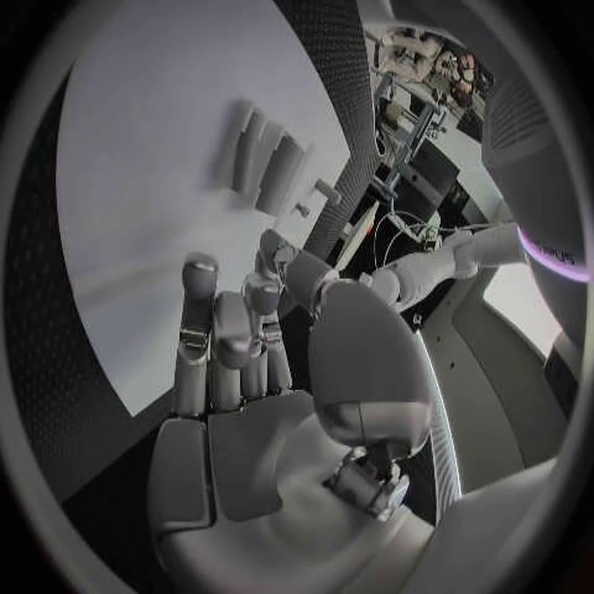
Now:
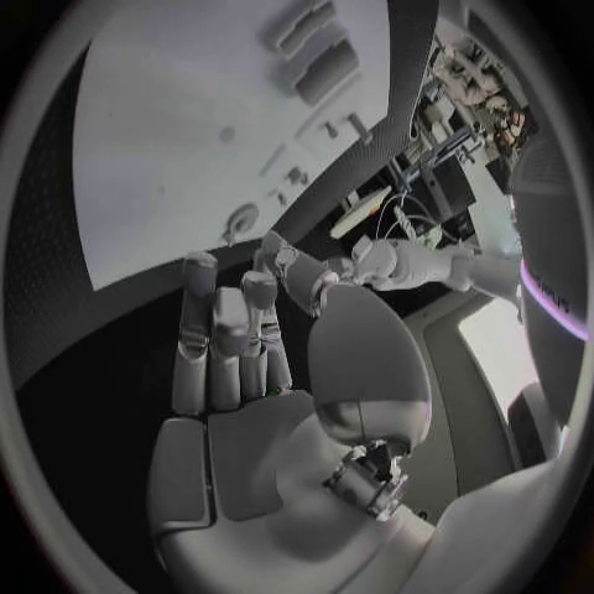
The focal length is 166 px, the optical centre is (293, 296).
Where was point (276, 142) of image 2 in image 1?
[257, 247]
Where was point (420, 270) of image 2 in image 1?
[425, 279]
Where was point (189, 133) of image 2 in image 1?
[181, 288]
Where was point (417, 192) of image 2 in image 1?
[403, 197]
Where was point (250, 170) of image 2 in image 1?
[242, 279]
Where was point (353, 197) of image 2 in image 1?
[348, 228]
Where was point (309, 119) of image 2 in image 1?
[280, 211]
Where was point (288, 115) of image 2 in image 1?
[260, 222]
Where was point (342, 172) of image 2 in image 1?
[327, 224]
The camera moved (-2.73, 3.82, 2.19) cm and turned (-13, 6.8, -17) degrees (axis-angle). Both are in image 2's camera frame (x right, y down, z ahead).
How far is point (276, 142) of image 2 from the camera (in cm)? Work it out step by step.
In image 1: (257, 247)
Lens distortion: too large to triangulate
Estimated depth ≈ 17.3 cm
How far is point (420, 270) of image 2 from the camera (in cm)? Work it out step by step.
In image 1: (425, 279)
Lens distortion: too large to triangulate
Estimated depth ≈ 38.9 cm
